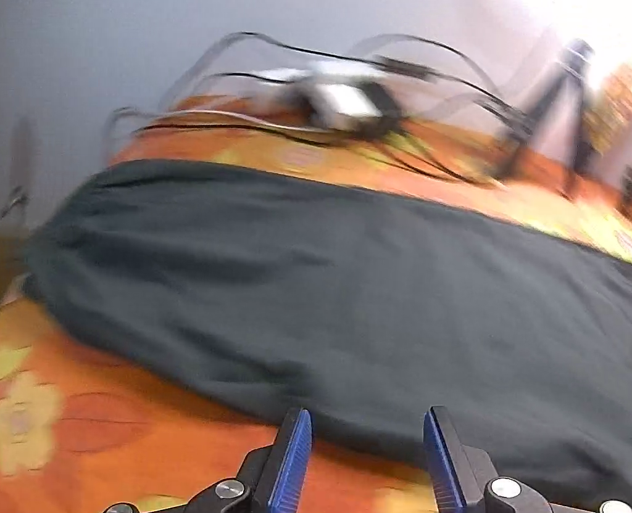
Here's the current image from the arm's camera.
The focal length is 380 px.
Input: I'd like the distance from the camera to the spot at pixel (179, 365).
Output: Maybe 0.184 metres.
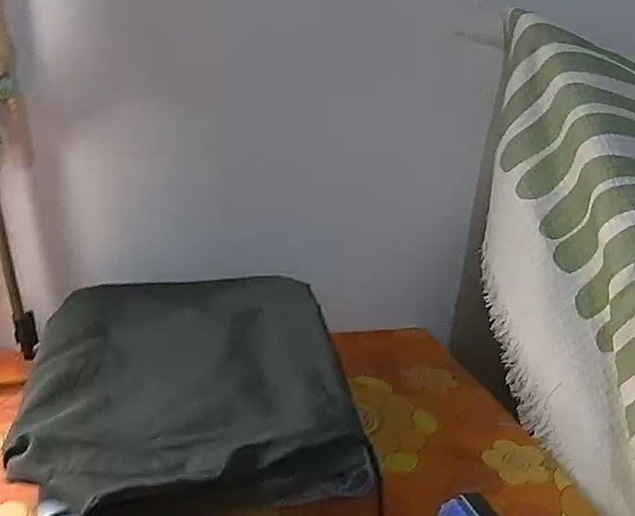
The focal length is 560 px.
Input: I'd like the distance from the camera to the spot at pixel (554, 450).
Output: Maybe 0.480 metres.
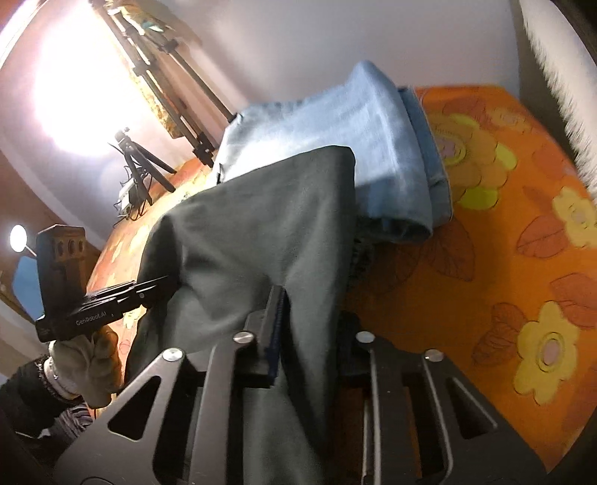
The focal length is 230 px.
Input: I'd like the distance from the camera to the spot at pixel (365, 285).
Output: Maybe 0.157 metres.
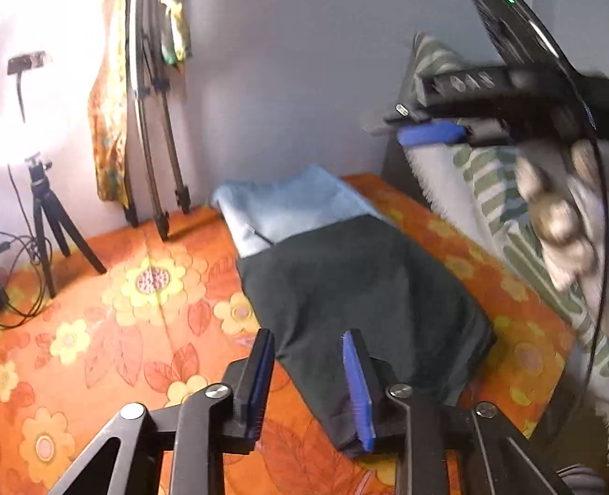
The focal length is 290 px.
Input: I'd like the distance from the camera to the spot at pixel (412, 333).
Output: Maybe 0.273 metres.
